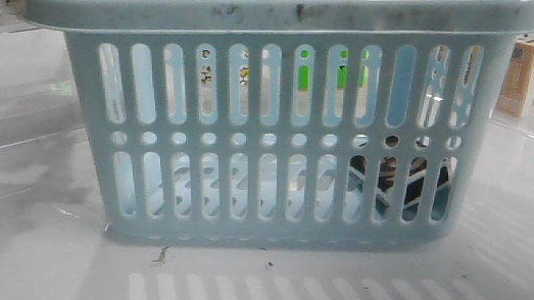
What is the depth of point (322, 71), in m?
0.29
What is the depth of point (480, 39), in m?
0.28
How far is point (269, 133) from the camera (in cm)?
31.4
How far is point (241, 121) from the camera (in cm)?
31.4
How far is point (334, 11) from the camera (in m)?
0.26
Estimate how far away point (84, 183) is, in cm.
44.2
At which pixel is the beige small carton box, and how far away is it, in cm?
(531, 54), 52.3 cm
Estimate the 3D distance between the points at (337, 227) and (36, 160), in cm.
29.6
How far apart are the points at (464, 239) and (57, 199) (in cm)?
32.1
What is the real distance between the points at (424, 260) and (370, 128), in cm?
11.1
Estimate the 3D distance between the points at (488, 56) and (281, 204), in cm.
15.7
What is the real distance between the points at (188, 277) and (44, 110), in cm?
33.3
